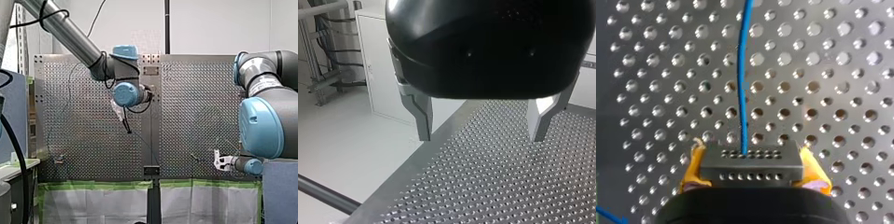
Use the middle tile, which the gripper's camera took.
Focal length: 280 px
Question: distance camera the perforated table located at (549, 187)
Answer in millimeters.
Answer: Approx. 574 millimeters.

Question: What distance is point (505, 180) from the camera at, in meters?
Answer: Approx. 0.589 meters.

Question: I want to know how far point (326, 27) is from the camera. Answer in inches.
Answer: Approx. 85.0 inches.

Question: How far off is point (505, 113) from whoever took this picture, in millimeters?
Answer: Approx. 825 millimeters.

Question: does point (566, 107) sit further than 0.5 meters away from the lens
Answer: Yes.

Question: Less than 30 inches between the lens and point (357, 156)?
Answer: No.

